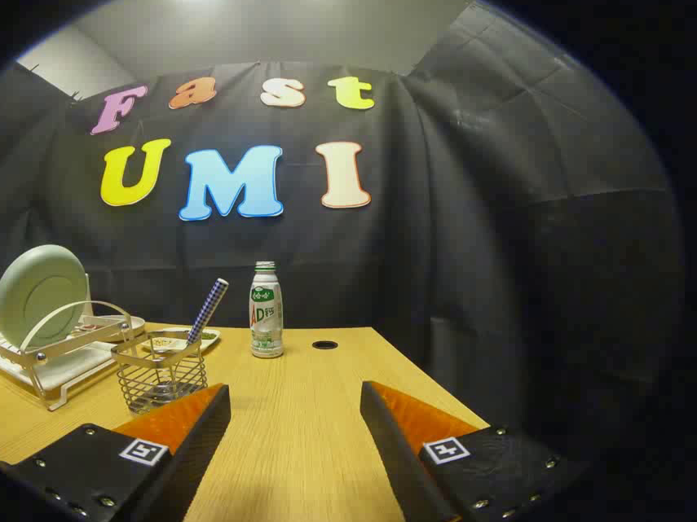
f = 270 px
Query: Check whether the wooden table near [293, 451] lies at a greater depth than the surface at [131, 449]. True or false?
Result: true
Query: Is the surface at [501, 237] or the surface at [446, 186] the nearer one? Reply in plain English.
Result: From the camera's viewpoint, the closer of the surface at [501, 237] and the surface at [446, 186] is the surface at [501, 237].
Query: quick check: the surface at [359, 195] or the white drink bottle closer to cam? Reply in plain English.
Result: For the surface at [359, 195] versus the white drink bottle, closer to the camera is the white drink bottle.
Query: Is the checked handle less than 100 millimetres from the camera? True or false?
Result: false
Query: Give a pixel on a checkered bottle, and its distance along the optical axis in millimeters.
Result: I can't find the checkered bottle in this picture.
